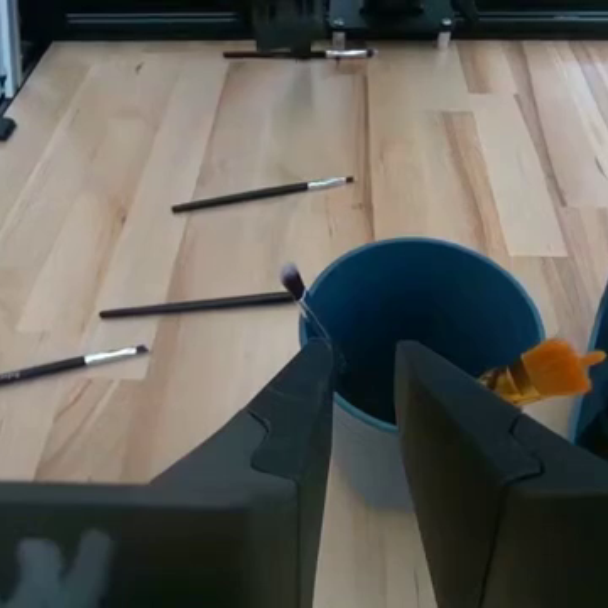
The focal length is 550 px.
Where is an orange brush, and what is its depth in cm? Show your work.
Position in the image: (548, 374)
Edges: (538, 346), (548, 395)
Apparent size = sqrt((548 - 538)^2 + (395 - 346)^2) = 50 px
True size: about 1.3 cm
Depth = focal length * true size / apparent size = 550 * 1.3 / 50 = 14.3 cm
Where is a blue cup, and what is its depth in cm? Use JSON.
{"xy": [419, 289], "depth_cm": 22.9}
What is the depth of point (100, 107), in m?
0.50
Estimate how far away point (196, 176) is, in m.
0.44
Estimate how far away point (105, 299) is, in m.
0.36
